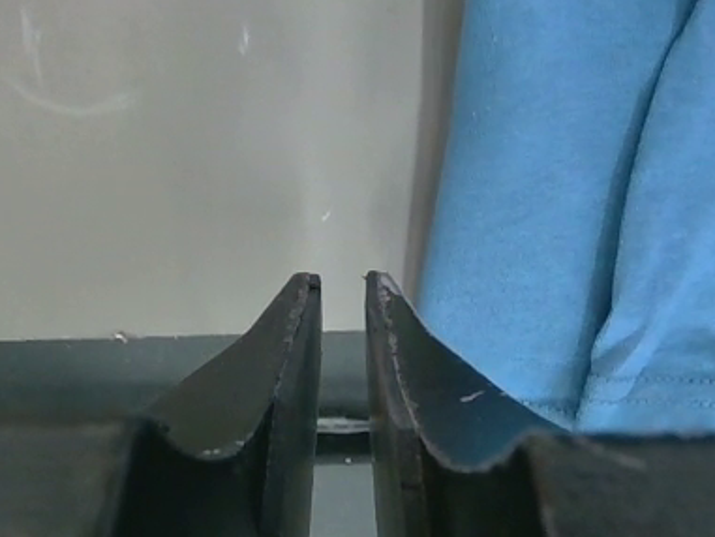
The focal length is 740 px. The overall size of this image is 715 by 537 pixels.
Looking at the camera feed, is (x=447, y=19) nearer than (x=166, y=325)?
Yes

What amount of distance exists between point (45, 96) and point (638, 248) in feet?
0.488

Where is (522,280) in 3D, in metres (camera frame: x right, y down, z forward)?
(0.042, 0.003, 0.189)

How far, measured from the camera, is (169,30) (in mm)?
164

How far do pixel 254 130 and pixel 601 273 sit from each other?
9.5 centimetres

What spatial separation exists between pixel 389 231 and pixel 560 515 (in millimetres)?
156

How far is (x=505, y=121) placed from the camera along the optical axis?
0.561 ft

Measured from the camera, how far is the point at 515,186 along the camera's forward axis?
0.178m

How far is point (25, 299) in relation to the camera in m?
0.189

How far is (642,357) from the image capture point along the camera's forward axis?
0.636 feet

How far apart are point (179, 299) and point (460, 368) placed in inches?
4.42

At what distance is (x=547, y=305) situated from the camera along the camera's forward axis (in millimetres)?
191

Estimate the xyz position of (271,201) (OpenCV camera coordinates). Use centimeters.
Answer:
(-2.2, -1.7, 18.2)

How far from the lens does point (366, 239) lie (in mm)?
187

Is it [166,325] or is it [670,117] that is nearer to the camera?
[670,117]

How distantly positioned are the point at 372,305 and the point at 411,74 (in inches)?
2.73

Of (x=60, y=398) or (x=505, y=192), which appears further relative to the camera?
(x=60, y=398)

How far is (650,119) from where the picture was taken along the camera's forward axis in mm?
172

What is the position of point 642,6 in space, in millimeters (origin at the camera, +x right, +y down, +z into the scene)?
(66, -60, 164)

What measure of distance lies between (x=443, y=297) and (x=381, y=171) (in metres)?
0.037

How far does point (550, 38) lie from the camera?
0.544ft
